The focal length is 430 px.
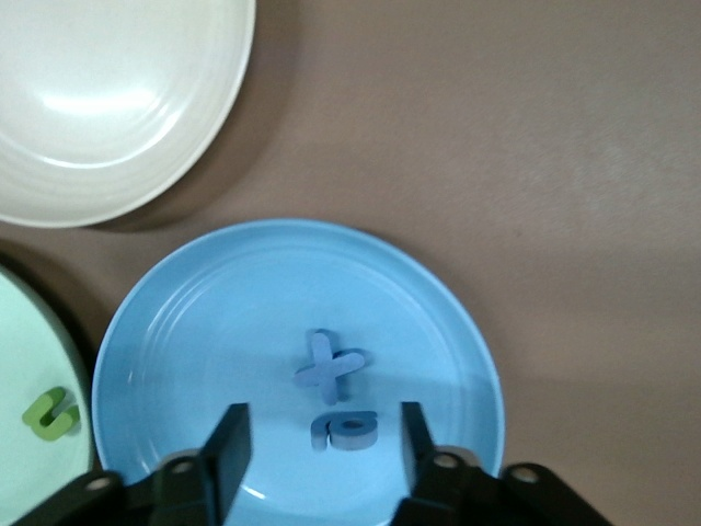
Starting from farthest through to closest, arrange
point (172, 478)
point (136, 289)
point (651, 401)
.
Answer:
point (651, 401) > point (136, 289) > point (172, 478)

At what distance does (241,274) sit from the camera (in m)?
0.21

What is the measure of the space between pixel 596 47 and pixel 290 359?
0.21 m

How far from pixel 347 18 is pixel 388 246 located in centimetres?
11.2

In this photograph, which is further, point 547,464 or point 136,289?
point 547,464

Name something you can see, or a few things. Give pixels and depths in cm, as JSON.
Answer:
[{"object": "blue plate", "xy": [209, 329], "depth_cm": 21.6}, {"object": "small blue letter", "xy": [345, 430], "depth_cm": 20.7}]

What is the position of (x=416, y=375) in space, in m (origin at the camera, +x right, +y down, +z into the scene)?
(0.032, 0.055, 0.211)

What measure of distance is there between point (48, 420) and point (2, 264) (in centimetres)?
9.0

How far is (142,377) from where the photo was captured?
0.698ft

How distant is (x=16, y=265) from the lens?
0.769ft

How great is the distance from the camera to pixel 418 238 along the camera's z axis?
213mm

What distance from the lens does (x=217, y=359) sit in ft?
0.72

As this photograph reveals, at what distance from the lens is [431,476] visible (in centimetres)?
10.6

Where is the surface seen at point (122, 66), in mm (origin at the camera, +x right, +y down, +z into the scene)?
(-117, -101, 213)

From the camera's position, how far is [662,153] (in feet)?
0.65

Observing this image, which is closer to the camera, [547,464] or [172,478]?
[172,478]

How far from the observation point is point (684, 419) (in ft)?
0.70

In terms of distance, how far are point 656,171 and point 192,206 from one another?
9.01 inches
